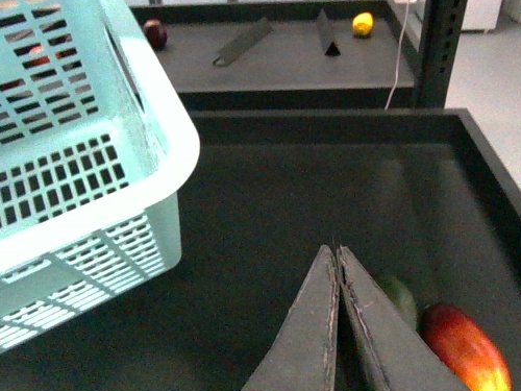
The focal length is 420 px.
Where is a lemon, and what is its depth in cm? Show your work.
Location: (363, 23)
Edge pixels: (363, 11), (363, 38)
Size in the image = 38 - 11 = 27 px
True size ~ 8.9 cm
Distance = focal length * true size / size in the image = 420 * 8.9 / 27 = 138.4 cm
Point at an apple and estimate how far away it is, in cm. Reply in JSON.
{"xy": [467, 357], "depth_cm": 43.8}
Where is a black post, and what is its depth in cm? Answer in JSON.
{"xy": [448, 7], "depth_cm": 72.8}
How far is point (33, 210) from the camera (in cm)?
42.0
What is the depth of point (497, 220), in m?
0.647
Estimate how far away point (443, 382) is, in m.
0.061
